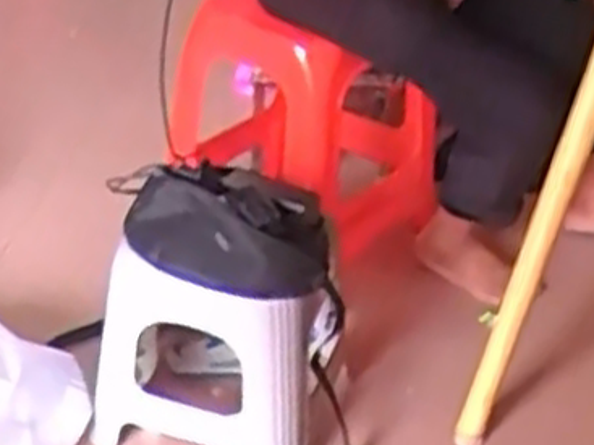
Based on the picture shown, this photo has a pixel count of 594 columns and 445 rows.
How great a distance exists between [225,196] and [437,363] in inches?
19.17

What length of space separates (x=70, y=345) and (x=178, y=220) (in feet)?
1.030

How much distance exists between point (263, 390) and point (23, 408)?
0.313 meters

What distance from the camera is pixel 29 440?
4.572 feet

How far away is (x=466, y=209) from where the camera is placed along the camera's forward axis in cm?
177.5

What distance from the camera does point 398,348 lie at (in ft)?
5.442

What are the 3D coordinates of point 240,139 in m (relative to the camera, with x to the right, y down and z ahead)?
(-0.108, -0.157, 2.059)

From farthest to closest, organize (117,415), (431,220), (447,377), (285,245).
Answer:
(431,220) → (447,377) → (117,415) → (285,245)

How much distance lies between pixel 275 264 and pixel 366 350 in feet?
1.304

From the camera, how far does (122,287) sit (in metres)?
1.419

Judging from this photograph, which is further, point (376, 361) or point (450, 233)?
point (450, 233)

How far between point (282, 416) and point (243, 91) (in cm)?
83.9

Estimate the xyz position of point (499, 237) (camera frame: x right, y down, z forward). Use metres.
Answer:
(0.330, 0.024, 1.786)

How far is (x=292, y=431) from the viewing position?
144.4 centimetres

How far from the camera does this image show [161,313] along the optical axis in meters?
1.380

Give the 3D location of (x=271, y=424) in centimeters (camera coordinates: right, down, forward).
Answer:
(-3.4, 26.2, 140.0)

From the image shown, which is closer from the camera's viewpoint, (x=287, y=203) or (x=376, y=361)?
(x=287, y=203)

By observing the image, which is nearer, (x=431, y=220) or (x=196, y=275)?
(x=196, y=275)

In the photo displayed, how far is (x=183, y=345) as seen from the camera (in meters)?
1.647

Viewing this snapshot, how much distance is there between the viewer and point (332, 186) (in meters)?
1.961

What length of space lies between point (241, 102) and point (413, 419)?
751 mm

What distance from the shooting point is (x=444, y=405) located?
161.3cm

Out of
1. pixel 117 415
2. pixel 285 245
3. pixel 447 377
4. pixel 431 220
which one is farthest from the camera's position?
pixel 431 220
